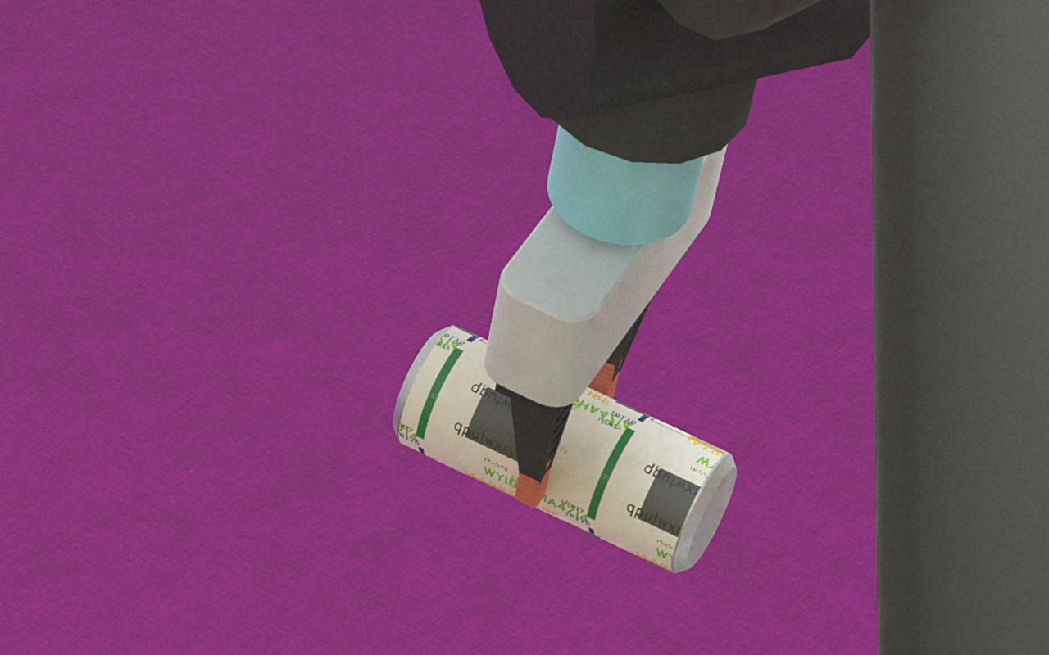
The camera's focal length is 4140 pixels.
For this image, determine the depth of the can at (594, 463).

1.65m

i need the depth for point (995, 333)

1.28m

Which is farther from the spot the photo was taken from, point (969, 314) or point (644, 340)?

point (644, 340)

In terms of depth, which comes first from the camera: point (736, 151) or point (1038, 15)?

point (1038, 15)

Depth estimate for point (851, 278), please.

3.90m

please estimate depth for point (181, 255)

3.91m

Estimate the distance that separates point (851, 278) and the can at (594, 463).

2.26m

